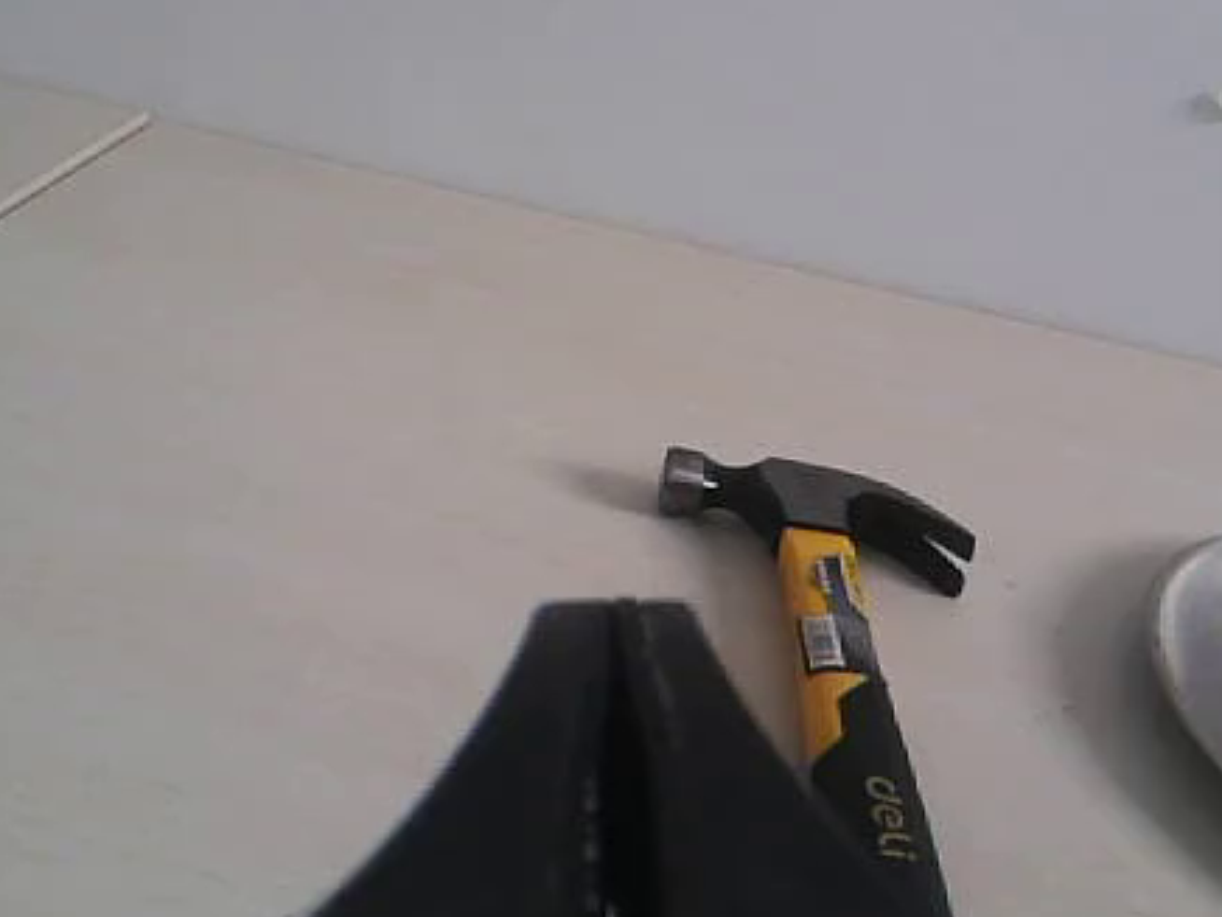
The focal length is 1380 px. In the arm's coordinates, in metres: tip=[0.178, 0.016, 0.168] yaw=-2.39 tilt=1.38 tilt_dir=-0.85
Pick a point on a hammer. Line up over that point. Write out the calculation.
Hammer: at (811, 514)
Going straight down, the gripper lands: below the picture
Offset right in the picture ~ 0.095 m
Offset up in the picture ~ 0.275 m
Picture right, in the arm's axes = (cos(yaw), sin(yaw)) = (cos(-2.39), sin(-2.39)) = (-0.731, -0.683)
Picture up, in the arm's axes = (-sin(yaw), cos(yaw)) = (0.683, -0.731)
Move = offset right * picture right + offset up * picture up = 0.095 * (-0.731, -0.683) + 0.275 * (0.683, -0.731) = (0.118, -0.266) m
Target = tip + move = (0.178, 0.016) + (0.118, -0.266) = (0.296, -0.250) m
Distance to move = sqrt(0.118**2 + (-0.266)**2) = 0.291 m
Already lined up (within 0.02 m)? 0.291 >= 0.02, so no
